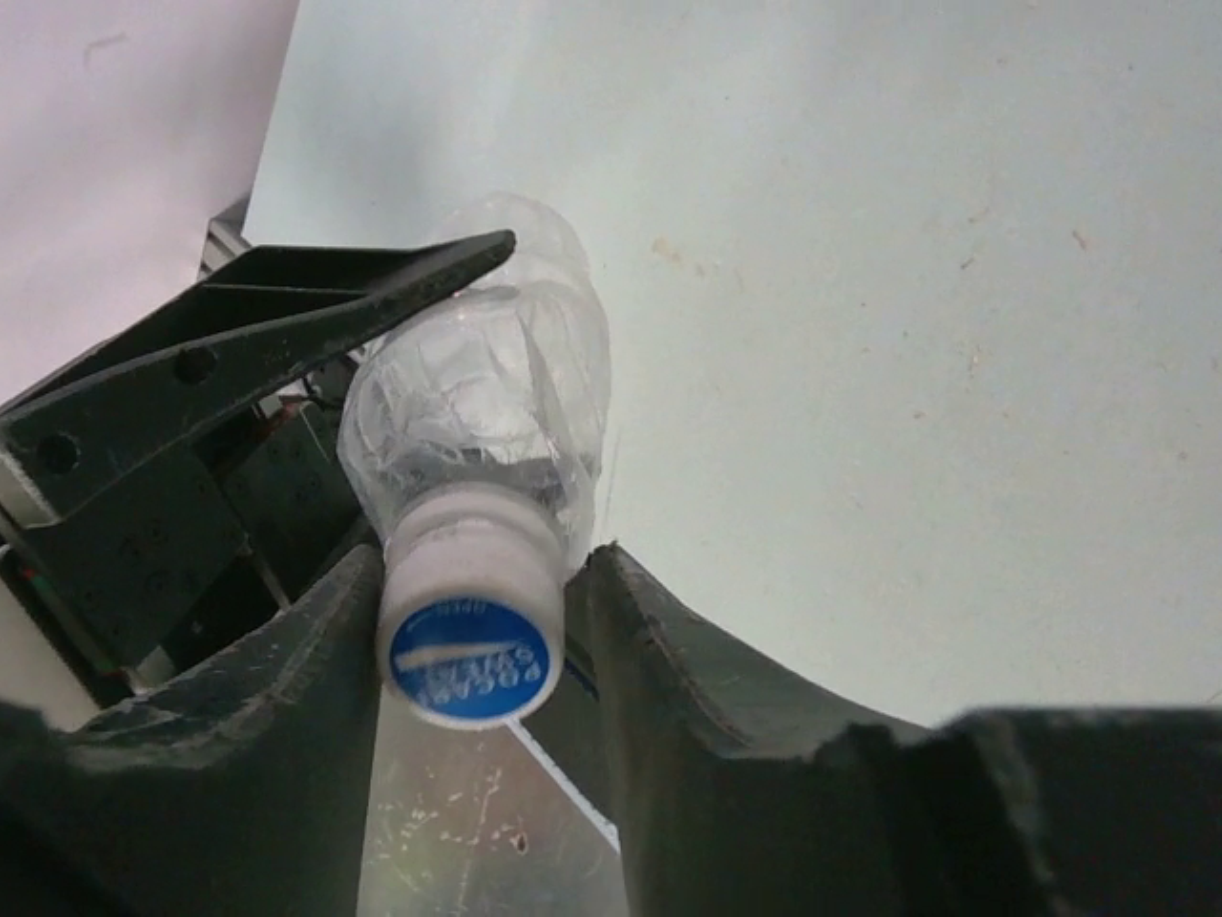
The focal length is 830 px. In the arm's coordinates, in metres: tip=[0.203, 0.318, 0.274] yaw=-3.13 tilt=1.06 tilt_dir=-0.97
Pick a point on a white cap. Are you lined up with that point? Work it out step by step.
White cap: at (470, 619)
Going straight down, the gripper lands at: (952, 463)
Error right in the picture: about 0.021 m, ignoring height (the point only appears left of the landing spot because of the viewpoint)
Error up in the picture: about -0.003 m
Picture right, in the arm's axes = (cos(yaw), sin(yaw)) = (cos(-3.13), sin(-3.13)) = (-1.000, -0.012)
Picture up, in the arm's axes = (-sin(yaw), cos(yaw)) = (0.012, -1.000)
Move = error right * picture right + error up * picture up = 0.021 * (-1.000, -0.012) + (-0.003) * (0.012, -1.000) = (-0.021, 0.003) m
New position = tip + move = (0.203, 0.318) + (-0.021, 0.003) = (0.182, 0.321) m
Distance to move = sqrt((-0.021)^2 + 0.003^2) = 0.021 m
Lined up (within 0.02 m)? 0.021 >= 0.02, so no
